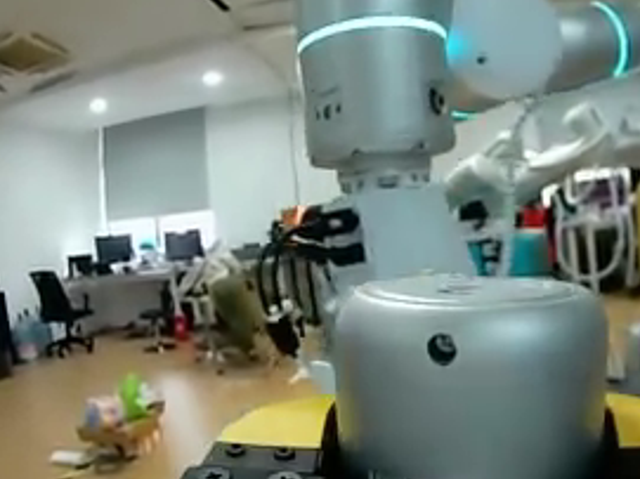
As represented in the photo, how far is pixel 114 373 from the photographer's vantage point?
3875mm

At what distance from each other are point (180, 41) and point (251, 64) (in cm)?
75.9

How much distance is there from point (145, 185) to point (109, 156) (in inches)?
24.09

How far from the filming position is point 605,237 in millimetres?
4197

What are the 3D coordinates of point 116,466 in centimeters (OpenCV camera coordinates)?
(-108.4, 110.4, 217.1)

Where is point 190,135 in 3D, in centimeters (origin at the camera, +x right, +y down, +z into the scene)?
(-149.3, -109.1, 540.0)

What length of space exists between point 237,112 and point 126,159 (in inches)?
57.60

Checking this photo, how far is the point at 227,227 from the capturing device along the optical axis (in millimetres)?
5378

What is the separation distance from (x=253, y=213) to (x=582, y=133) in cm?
433.3

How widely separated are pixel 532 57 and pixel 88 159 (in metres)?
6.153

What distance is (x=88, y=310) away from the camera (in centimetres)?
501.6

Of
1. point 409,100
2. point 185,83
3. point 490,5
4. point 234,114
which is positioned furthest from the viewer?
point 234,114

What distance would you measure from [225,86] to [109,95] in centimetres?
125.0

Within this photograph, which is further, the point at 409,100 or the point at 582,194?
the point at 582,194

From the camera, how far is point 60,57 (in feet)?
12.375

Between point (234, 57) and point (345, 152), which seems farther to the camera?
point (234, 57)

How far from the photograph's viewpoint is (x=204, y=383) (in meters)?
3.469

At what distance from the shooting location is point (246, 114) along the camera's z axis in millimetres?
5323

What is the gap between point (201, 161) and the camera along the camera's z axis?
17.687 feet

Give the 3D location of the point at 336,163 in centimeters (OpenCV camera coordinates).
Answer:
(1.0, -4.5, 30.3)

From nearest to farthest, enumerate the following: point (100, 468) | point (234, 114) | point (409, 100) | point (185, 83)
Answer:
point (409, 100) < point (100, 468) < point (185, 83) < point (234, 114)

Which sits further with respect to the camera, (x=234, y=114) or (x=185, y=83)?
(x=234, y=114)

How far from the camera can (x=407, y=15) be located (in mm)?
272
